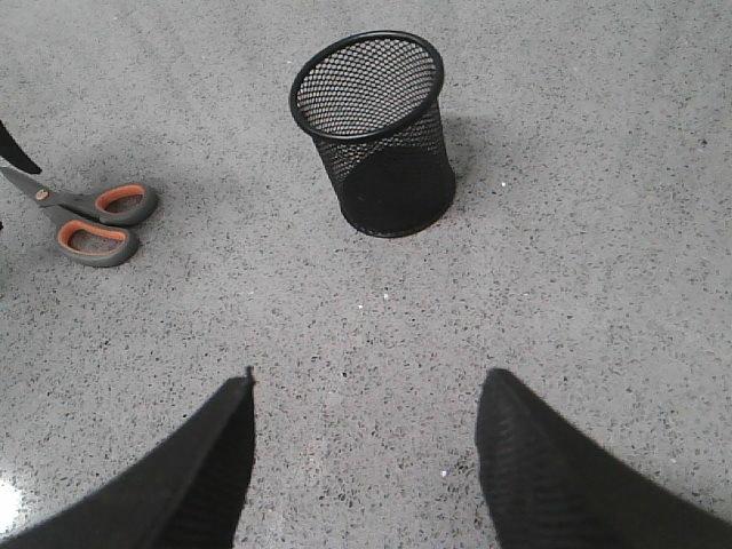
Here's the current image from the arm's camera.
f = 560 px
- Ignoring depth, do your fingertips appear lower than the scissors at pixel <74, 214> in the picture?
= yes
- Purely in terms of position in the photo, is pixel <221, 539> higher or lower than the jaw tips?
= lower
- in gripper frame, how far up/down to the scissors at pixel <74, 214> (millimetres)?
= down by 50
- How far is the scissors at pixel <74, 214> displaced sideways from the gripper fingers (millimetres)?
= left by 228
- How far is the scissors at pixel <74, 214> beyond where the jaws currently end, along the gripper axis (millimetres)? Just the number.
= 335
